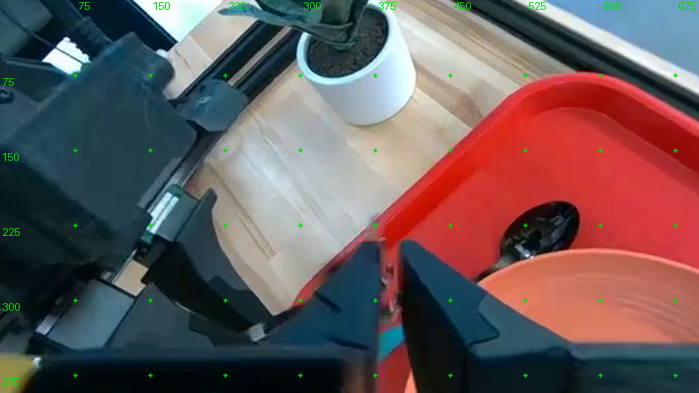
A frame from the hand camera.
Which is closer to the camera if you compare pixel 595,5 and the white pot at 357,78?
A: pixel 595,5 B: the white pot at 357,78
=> B: the white pot at 357,78
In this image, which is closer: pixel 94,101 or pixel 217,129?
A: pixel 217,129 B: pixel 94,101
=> B: pixel 94,101
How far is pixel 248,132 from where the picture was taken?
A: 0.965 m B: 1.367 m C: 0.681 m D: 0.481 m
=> D: 0.481 m
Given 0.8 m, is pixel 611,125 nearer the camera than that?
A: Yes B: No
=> A: Yes
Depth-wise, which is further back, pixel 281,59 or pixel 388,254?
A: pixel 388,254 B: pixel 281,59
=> B: pixel 281,59
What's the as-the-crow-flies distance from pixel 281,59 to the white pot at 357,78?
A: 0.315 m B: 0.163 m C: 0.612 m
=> B: 0.163 m
